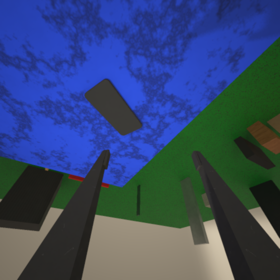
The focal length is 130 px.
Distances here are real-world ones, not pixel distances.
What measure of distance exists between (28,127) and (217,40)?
53.3cm

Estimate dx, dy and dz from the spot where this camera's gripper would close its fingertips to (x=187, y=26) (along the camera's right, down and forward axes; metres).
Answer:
(0.074, -0.211, 0.118)

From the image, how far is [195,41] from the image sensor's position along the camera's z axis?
0.788 ft

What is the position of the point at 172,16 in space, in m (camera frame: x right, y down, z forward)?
(0.055, -0.210, 0.216)

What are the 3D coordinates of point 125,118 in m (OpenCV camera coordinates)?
(-0.040, -0.059, 0.355)

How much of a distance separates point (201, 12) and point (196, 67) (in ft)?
0.274

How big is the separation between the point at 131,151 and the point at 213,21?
38.4cm

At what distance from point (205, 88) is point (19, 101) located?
1.544 feet

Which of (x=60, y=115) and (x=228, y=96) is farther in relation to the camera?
(x=228, y=96)

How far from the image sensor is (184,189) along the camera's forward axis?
2.314m

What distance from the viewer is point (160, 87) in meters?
0.302

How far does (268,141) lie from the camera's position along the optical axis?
4.252 ft

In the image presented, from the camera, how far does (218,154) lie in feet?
6.202

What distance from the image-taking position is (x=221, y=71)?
27.5 cm

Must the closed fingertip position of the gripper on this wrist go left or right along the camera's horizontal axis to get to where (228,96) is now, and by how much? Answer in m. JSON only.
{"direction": "right", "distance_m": 0.860}

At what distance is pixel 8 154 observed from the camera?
489mm

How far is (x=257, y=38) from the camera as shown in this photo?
9.25 inches

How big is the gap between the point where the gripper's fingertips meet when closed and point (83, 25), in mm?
268

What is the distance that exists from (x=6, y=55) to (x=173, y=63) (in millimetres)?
341

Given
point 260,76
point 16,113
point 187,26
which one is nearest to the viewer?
point 187,26

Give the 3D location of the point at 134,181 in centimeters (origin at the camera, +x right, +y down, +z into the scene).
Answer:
(-11.3, 80.8, 249.8)

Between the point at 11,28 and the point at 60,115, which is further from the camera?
the point at 60,115

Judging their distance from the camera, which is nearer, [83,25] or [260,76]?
[83,25]

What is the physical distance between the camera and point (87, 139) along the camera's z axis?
0.426 meters

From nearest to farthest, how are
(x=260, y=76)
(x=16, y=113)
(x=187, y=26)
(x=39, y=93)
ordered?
(x=187, y=26) → (x=39, y=93) → (x=16, y=113) → (x=260, y=76)

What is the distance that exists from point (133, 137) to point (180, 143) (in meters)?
1.434
